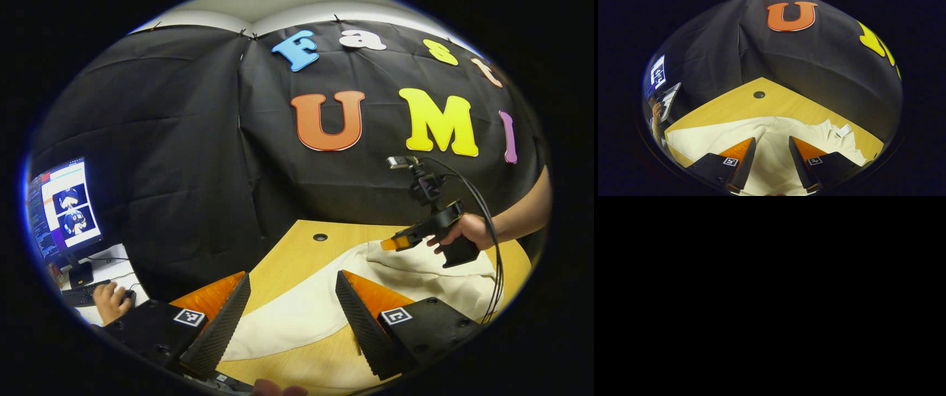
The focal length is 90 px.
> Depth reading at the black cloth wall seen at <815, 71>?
0.298 m.
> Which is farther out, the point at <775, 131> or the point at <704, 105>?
The point at <704, 105>.
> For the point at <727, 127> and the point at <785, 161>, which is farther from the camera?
The point at <727, 127>.
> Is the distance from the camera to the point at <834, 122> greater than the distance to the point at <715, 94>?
No.
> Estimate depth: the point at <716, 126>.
0.243 m.
